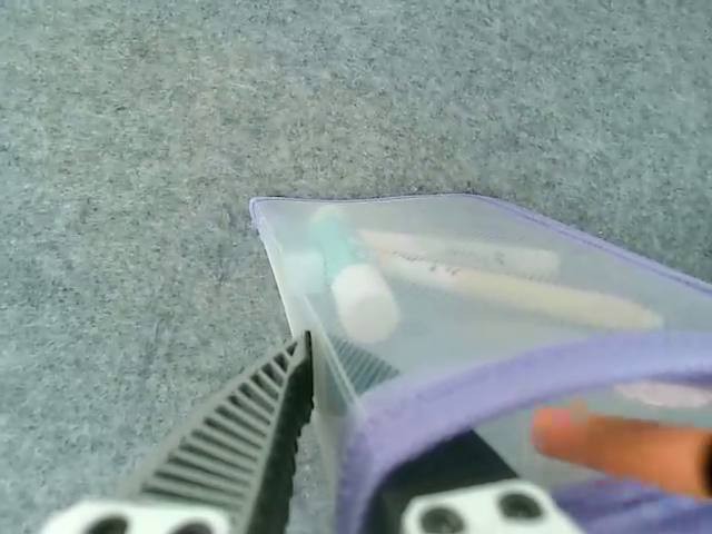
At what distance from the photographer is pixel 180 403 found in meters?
0.249

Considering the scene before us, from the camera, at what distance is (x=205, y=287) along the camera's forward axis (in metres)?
0.261

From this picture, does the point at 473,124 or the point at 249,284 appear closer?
the point at 249,284

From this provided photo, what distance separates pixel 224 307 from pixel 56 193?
0.104m

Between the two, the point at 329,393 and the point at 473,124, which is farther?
the point at 473,124

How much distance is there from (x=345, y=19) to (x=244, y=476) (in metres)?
0.287

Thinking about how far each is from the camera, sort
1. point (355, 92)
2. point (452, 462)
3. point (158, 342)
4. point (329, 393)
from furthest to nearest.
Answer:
1. point (355, 92)
2. point (158, 342)
3. point (329, 393)
4. point (452, 462)

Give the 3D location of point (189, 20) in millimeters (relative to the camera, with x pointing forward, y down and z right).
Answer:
(289, -141, -94)

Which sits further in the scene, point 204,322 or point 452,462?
point 204,322

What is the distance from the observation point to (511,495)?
3.04 inches

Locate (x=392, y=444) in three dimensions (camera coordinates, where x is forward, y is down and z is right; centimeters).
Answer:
(9.0, 3.2, 0.7)

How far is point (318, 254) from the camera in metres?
0.254

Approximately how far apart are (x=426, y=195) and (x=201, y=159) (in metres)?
0.126

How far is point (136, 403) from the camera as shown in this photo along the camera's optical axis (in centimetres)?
24.5

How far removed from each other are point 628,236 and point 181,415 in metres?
0.271

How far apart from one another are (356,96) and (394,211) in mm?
76

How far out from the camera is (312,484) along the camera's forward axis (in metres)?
0.250

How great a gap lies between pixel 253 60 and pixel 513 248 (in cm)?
18.2

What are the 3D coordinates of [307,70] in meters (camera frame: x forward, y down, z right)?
(0.294, -0.115, -0.027)

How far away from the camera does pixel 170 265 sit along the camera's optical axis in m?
0.260

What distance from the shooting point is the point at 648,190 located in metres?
0.313

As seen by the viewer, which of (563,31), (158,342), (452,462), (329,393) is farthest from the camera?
(563,31)

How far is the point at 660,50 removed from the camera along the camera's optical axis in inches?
13.21
